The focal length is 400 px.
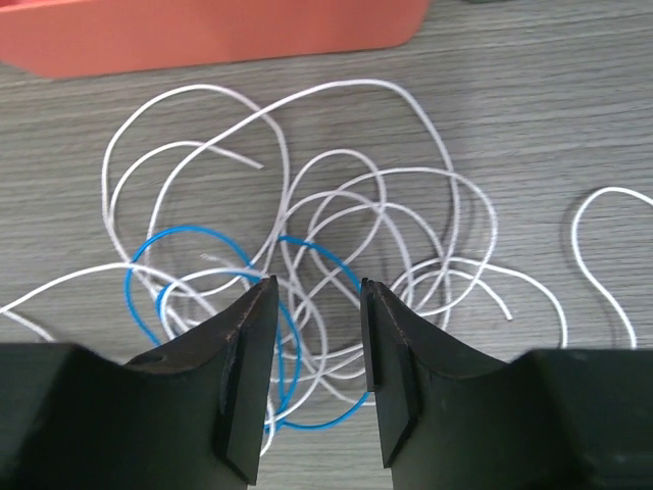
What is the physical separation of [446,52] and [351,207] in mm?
77

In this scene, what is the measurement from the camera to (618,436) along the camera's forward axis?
0.030 m

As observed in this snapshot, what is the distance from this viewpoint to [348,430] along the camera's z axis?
0.186 metres

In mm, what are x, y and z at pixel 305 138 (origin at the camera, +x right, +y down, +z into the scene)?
(-10, -47, 176)

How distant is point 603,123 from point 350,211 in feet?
0.368

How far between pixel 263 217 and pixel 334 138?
47 millimetres

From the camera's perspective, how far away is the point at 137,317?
187 mm

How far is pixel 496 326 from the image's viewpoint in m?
0.176

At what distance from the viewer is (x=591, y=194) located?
6.56 inches

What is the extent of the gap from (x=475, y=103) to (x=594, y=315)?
4.15 inches

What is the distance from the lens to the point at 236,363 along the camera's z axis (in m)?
0.078

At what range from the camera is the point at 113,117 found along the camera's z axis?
0.183 m

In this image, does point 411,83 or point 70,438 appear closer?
point 70,438

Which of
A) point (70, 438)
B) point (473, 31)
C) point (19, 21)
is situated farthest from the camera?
point (473, 31)

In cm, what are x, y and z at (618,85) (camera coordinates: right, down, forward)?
(12.0, -6.6, 16.4)

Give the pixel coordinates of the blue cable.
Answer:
[193, 227]

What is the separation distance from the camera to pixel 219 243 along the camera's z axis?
0.184 metres

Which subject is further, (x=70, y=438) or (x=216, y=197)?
(x=216, y=197)
